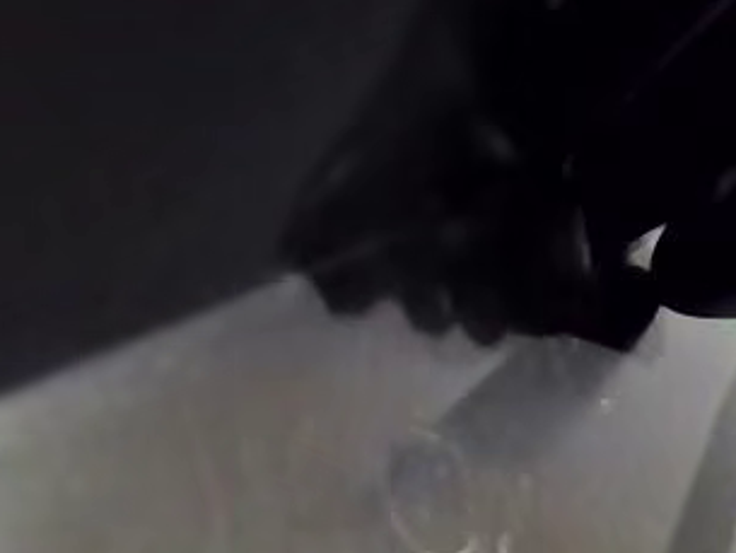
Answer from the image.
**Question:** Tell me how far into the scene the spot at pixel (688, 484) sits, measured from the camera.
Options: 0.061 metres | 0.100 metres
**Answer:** 0.100 metres

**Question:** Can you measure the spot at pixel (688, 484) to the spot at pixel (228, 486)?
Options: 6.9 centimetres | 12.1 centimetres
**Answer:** 6.9 centimetres

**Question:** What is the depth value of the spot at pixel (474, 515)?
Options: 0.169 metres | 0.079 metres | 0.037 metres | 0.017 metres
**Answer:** 0.079 metres

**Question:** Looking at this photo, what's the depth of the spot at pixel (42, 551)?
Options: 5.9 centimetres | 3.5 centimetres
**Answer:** 5.9 centimetres

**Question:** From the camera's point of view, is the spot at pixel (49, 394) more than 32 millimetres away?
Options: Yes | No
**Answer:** Yes

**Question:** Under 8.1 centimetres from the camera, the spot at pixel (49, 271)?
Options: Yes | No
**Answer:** Yes

